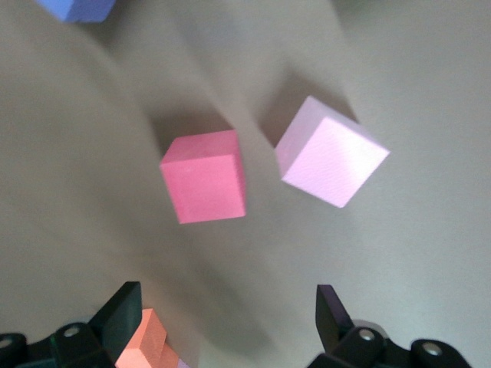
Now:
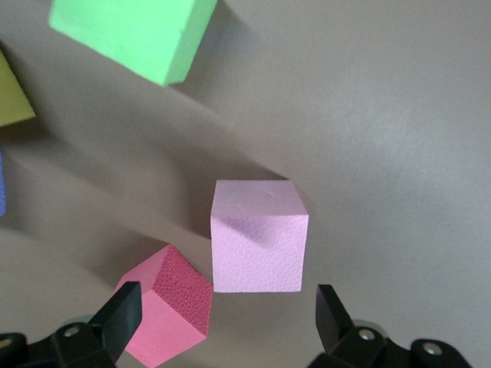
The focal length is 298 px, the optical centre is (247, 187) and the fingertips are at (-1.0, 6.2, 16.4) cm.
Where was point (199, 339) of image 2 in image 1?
[240, 214]
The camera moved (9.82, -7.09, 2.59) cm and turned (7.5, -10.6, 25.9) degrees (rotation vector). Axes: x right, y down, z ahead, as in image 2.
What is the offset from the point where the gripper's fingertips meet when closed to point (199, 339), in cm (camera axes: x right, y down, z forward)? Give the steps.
Same point in image 1: (240, 214)
Lens distortion: small
Corrected for the turn = (240, 214) rotated by (-7.5, 10.6, -25.9) degrees = (316, 241)
Parallax in x = 316 − 199 = 117 px
Pixels from centre = 316 − 247 = 69 px
Depth = (focal length × move right − pixels from centre × move ahead) ÷ parallax = (298 × 9.82 − 69 × 2.59) ÷ 117 = (2926.36 − 178.71) ÷ 117 = 2747.65 ÷ 117 = 23.5 cm
Right of the camera = (x − centre x) × depth ÷ focal length = (199 − 247) × 23.5 ÷ 298 = -3.8 cm
Down from the camera = (y − centre y) × depth ÷ focal length = (339 − 187) × 23.5 ÷ 298 = 12.0 cm
Offset = (right, down, depth) − fingertips = (-3.8, 12.0, 23.5) − (-1.0, 6.2, 16.4) = (-2.8, 5.8, 7.1) cm
Between the fingers? no
